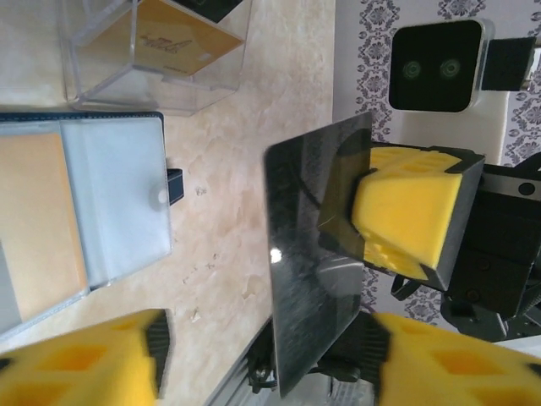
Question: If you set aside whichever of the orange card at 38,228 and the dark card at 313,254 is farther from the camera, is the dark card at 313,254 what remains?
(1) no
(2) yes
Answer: 2

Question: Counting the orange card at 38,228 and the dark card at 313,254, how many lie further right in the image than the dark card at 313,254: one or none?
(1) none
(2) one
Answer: 1

